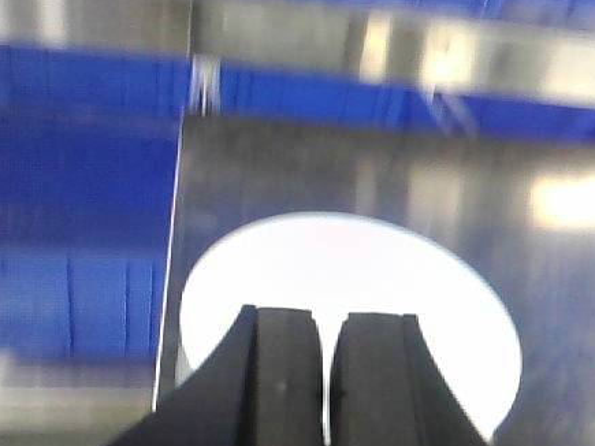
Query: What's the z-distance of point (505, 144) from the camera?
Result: 0.606 metres
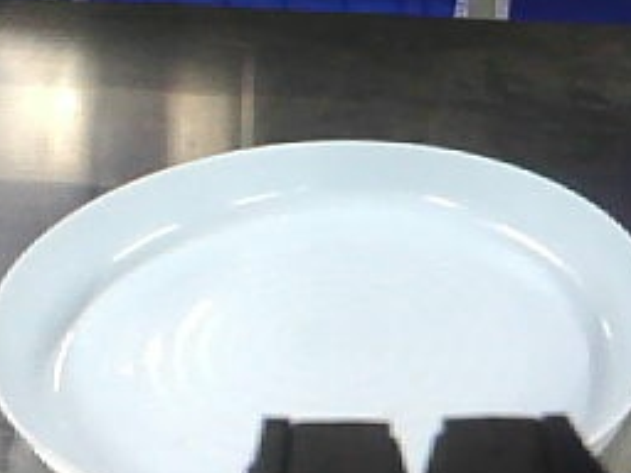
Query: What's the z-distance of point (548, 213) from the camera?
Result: 0.377 metres
